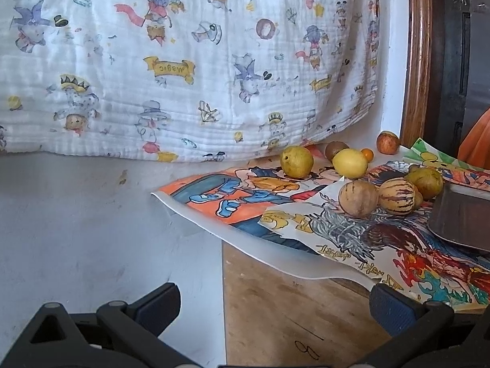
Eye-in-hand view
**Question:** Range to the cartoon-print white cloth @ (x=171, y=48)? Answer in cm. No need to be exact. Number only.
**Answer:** 31

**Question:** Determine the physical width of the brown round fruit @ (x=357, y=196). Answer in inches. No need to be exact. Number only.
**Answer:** 2

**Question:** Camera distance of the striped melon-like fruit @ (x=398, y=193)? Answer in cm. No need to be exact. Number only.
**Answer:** 35

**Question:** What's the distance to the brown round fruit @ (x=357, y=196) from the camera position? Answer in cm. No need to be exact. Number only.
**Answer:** 33

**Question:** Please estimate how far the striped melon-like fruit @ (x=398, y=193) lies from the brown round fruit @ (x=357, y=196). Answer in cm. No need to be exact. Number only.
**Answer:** 6

